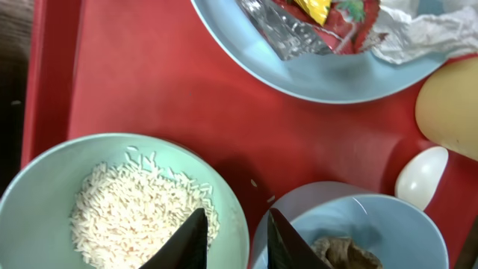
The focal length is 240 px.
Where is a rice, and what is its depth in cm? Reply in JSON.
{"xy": [135, 205], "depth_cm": 15.0}
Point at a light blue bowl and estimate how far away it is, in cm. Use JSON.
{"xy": [331, 78], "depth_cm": 15.3}
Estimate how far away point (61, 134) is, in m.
0.147
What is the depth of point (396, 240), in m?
0.164
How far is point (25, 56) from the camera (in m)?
0.140
